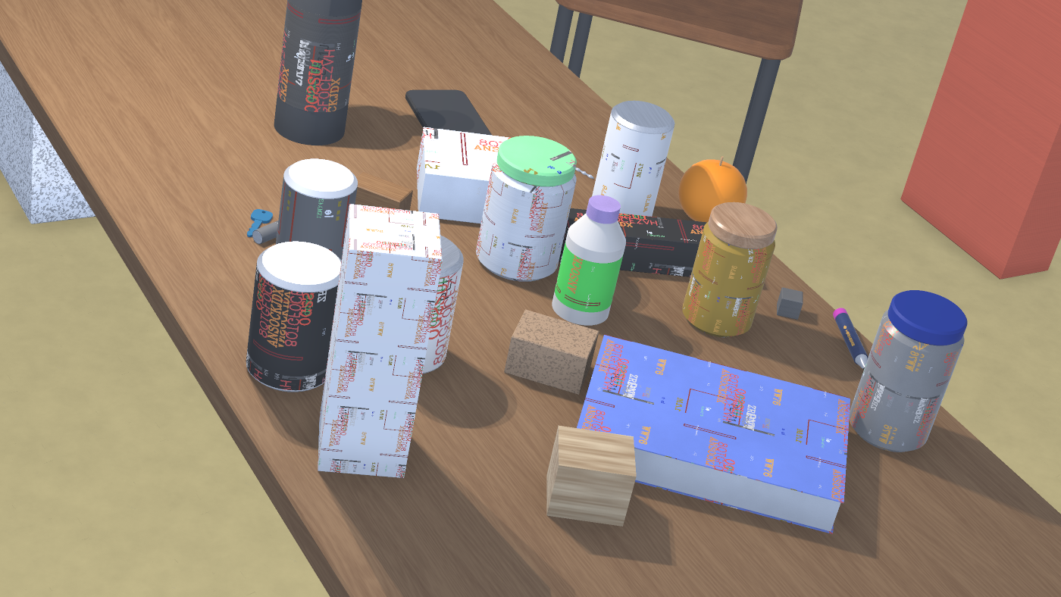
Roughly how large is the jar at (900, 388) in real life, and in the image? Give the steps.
Real size: about 14.6 cm
Opposite edges: (879, 447), (936, 294)
Size in pixels = sqrt((936 - 879)^2 + (447 - 294)^2) = 163 px
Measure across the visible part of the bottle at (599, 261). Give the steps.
Real size: about 5.4 cm
Opposite edges: (563, 253), (620, 266)
Size in pixels = sqrt((620 - 563)^2 + (266 - 253)^2) = 58 px
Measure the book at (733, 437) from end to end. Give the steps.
Real size: about 22.7 cm
Opposite edges: (585, 398), (845, 467)
Size in pixels = sqrt((845 - 585)^2 + (467 - 398)^2) = 269 px
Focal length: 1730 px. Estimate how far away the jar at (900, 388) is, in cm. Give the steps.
Distance from the camera = focal length * real size / size in pixels = 1730 * 14.6 / 163 = 155.0 cm
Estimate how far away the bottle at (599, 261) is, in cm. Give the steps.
Distance from the camera = focal length * real size / size in pixels = 1730 * 5.4 / 58 = 161.1 cm
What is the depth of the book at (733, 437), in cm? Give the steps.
Distance from the camera = focal length * real size / size in pixels = 1730 * 22.7 / 269 = 146.0 cm
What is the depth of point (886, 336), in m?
1.507
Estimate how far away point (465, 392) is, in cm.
151.3
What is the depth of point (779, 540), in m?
1.420
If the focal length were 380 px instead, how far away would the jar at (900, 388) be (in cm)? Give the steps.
Distance from the camera = focal length * real size / size in pixels = 380 * 14.6 / 163 = 34.0 cm
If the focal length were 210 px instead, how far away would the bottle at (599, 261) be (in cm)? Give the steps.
Distance from the camera = focal length * real size / size in pixels = 210 * 5.4 / 58 = 19.6 cm
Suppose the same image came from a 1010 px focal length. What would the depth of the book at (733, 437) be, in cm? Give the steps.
Distance from the camera = focal length * real size / size in pixels = 1010 * 22.7 / 269 = 85.2 cm
